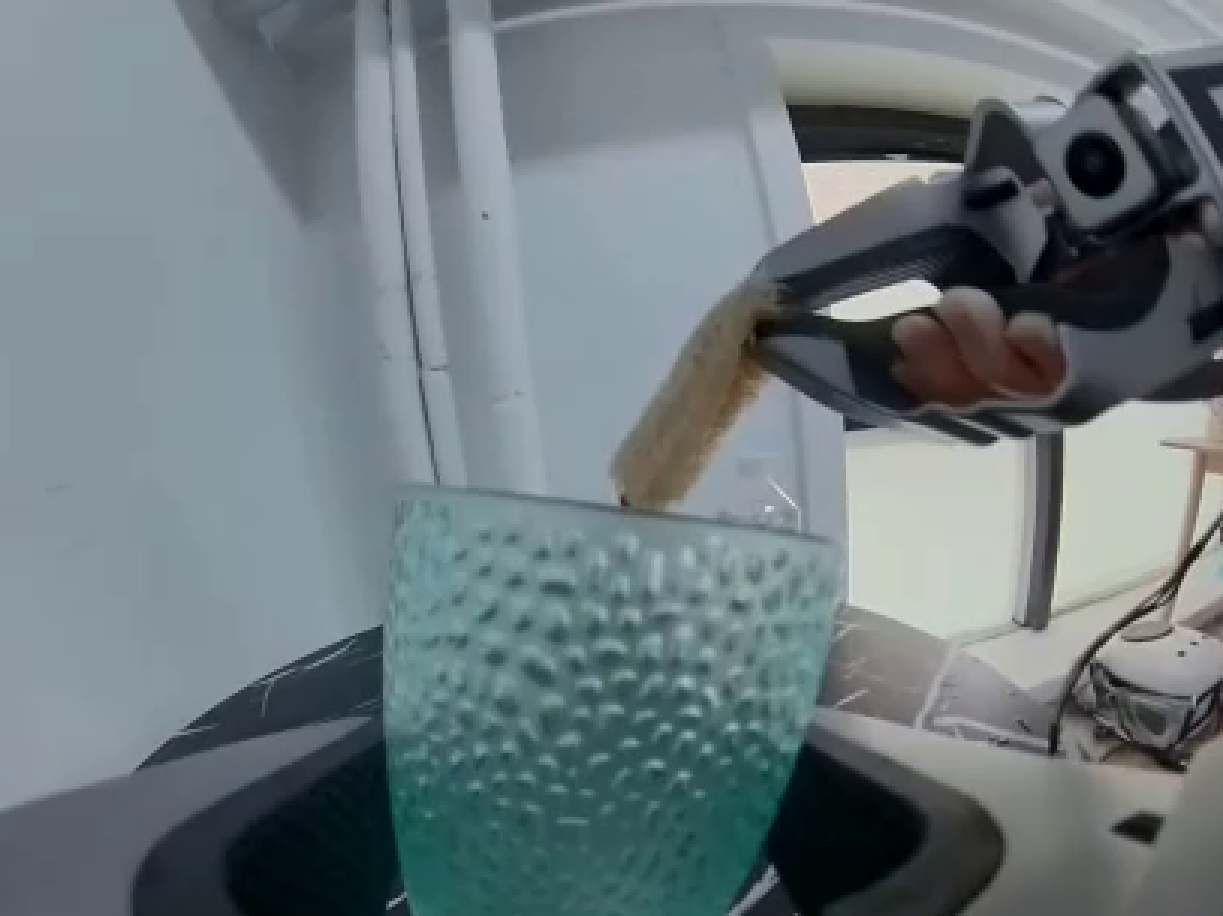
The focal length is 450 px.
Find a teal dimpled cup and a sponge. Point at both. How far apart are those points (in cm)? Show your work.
Teal dimpled cup: at (600, 685), depth: about 5.7 cm
Sponge: at (715, 381), depth: about 13.6 cm
Difference across the image: about 7.4 cm
Depth difference = 13.6 - 5.7 = 7.9 cm
Straight-line distance = sqrt(difference across the image^2 + depth difference^2) = sqrt(7.4^2 + 7.9^2) = 10.8 cm
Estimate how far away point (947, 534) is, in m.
1.159
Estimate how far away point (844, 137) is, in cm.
97.6
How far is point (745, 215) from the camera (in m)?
0.811
